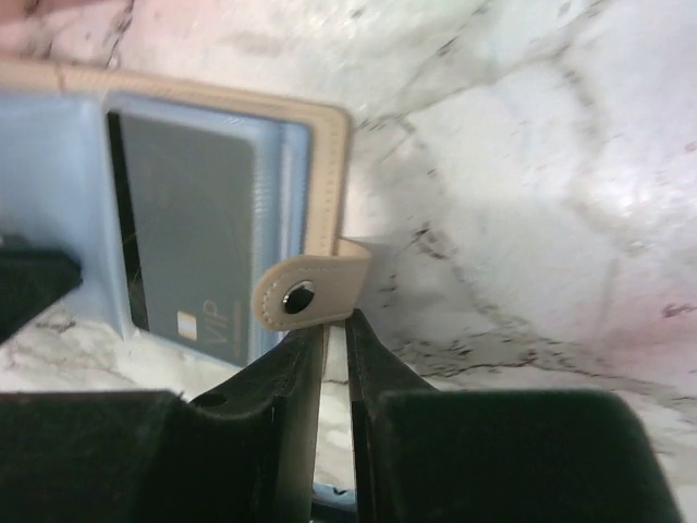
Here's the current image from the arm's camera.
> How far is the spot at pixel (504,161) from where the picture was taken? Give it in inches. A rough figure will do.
Looks like 5 inches.
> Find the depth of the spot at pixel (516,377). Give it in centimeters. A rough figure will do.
It's 14 centimeters away.
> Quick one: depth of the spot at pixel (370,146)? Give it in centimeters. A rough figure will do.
I'd say 12 centimeters.
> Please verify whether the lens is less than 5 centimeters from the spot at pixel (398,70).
no
